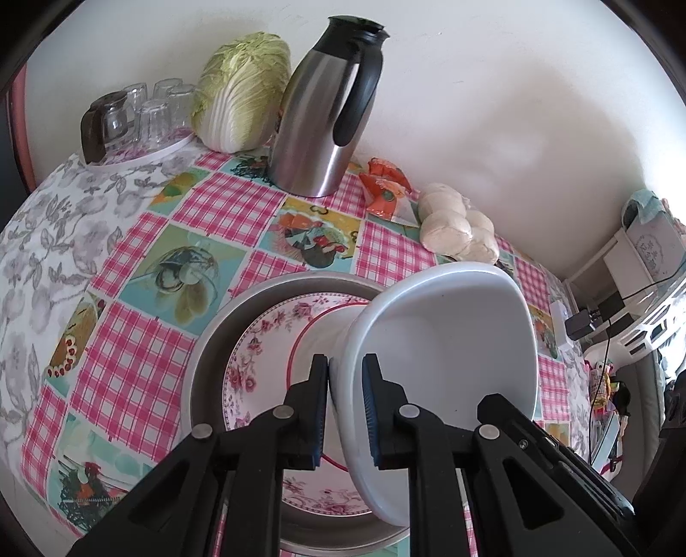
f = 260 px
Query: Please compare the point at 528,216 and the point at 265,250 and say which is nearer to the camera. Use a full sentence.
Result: Of the point at 528,216 and the point at 265,250, the camera is closer to the point at 265,250.
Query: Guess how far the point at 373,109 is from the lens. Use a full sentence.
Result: The point at 373,109 sits 0.410 m from the camera.
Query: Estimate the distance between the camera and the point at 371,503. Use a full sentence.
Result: The point at 371,503 has a depth from the camera of 0.073 m.
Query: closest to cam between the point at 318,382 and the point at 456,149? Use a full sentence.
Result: In this photo, of the point at 318,382 and the point at 456,149, the one closer to the camera is the point at 318,382.
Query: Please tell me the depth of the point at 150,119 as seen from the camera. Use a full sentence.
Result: The camera's distance to the point at 150,119 comes out to 0.264 m.
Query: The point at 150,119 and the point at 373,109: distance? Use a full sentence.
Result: The straight-line distance between the point at 150,119 and the point at 373,109 is 0.402 m.
